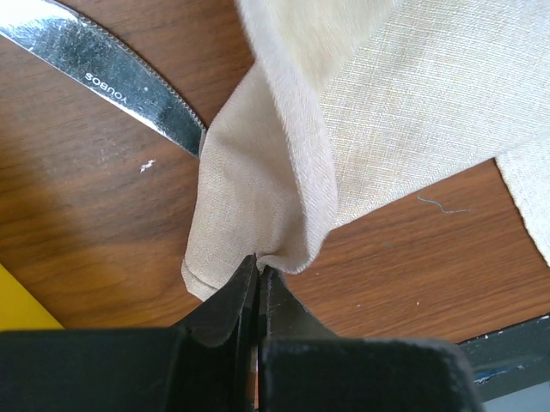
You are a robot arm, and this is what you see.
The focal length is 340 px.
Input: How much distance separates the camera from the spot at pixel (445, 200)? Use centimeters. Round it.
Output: 20 centimeters, roughly.
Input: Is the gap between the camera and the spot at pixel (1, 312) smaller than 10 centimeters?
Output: No
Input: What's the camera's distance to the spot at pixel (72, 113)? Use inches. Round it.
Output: The spot at pixel (72, 113) sits about 5 inches away.
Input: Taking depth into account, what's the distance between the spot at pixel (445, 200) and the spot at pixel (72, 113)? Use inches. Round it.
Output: ~8 inches
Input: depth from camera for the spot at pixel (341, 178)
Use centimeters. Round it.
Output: I'd say 17 centimeters.
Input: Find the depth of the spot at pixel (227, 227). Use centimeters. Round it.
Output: It's roughly 16 centimeters from the lens.
